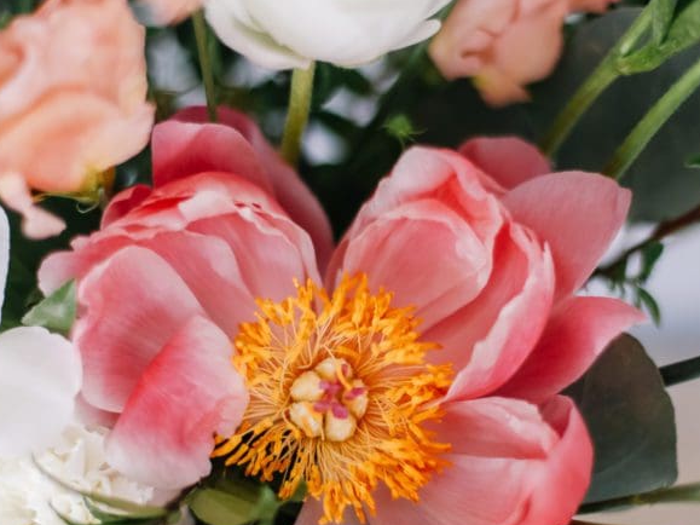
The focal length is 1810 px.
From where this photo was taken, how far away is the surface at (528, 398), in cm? Roughly 43.3 centimetres from the viewpoint.
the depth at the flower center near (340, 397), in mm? Estimated at 456 millimetres.
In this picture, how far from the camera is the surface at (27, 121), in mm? About 333 millimetres from the camera.
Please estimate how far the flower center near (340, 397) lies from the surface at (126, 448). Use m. Estimated: 0.070 metres.
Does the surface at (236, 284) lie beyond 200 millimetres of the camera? Yes
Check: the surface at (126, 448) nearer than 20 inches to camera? Yes
